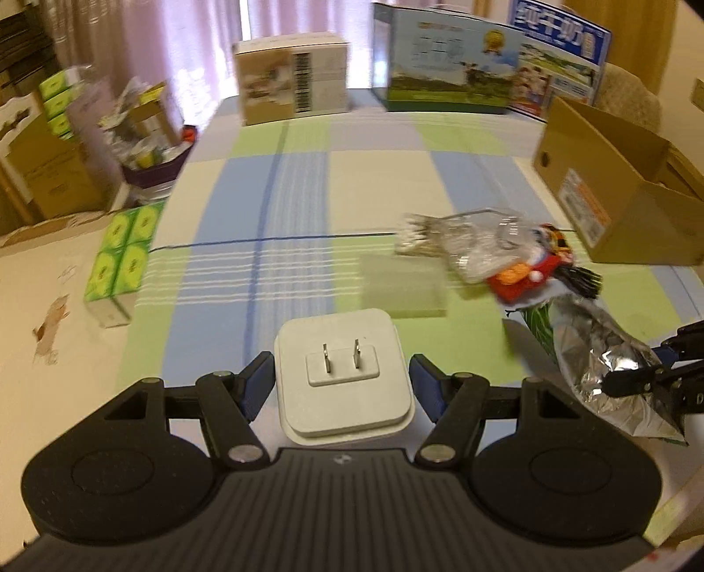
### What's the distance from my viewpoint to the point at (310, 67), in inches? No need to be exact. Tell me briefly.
From where the picture was taken, the point at (310, 67) is about 17 in away.

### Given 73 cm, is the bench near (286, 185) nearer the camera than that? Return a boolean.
true

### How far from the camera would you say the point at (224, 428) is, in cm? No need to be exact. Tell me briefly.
The estimated depth of the point at (224, 428) from the camera is 7 cm.

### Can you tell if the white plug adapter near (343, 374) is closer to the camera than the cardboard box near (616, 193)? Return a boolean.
true

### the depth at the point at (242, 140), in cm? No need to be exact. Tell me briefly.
In this image, the depth of the point at (242, 140) is roughly 45 cm.

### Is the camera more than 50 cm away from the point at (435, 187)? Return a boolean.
false

